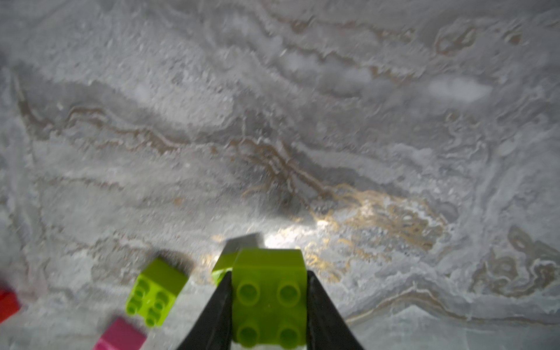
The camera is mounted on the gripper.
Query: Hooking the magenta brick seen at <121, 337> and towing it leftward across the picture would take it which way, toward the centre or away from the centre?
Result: away from the centre
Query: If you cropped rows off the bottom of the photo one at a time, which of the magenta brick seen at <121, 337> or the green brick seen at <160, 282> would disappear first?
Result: the magenta brick
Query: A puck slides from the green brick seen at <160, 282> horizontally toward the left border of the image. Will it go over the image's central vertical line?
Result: no
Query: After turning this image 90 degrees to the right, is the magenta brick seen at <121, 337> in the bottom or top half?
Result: top
